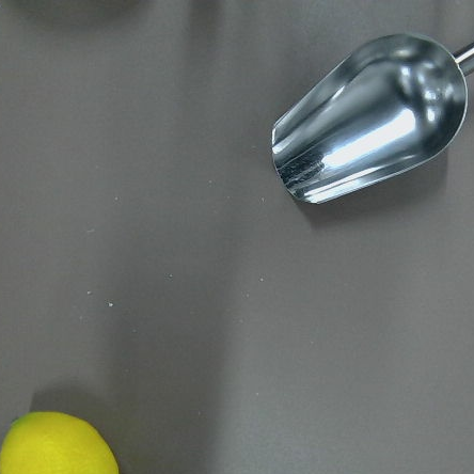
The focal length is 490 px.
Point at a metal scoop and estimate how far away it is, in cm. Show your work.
Position in the image: (389, 109)
Endpoints: (381, 38), (460, 125)
Apparent size = √((460 − 381)² + (125 − 38)²) = 118 px
True size ≈ 8.5 cm
Depth = focal length × true size ÷ apparent size = 490 × 8.5 ÷ 118 = 35.3 cm
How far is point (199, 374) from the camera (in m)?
0.373
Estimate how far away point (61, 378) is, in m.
0.374
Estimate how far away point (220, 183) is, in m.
0.384
